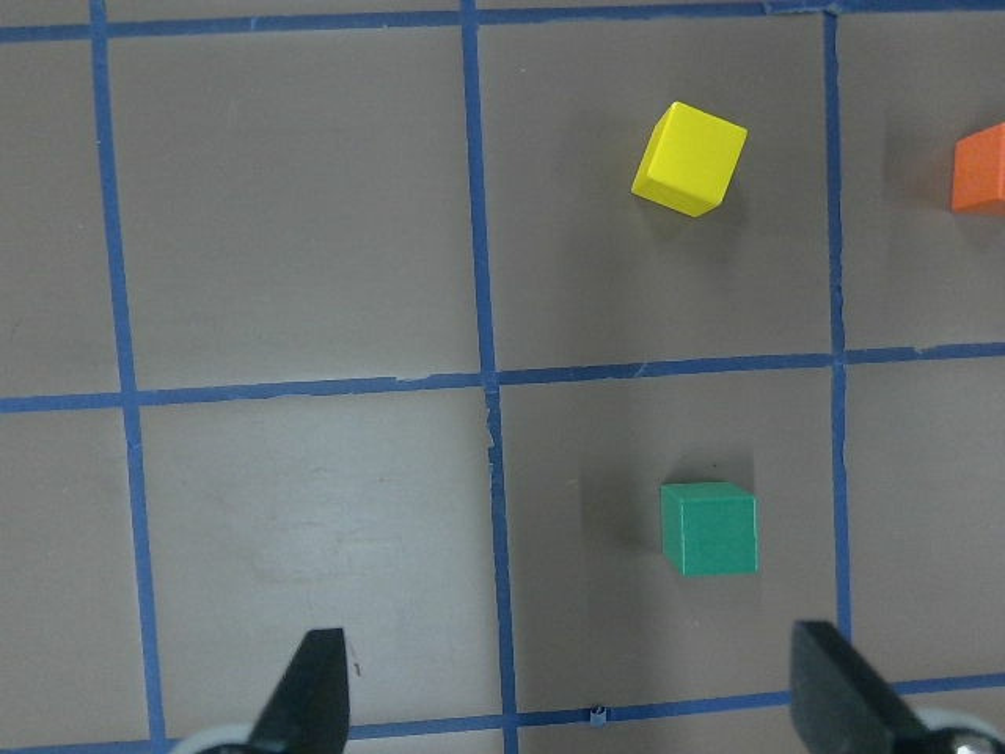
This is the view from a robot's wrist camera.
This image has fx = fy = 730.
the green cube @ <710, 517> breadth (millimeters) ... 61
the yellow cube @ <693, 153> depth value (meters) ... 0.442
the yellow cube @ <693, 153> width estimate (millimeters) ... 54
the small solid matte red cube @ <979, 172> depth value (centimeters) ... 47.4
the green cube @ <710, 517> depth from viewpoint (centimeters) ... 45.5
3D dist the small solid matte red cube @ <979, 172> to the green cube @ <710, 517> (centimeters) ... 28.7
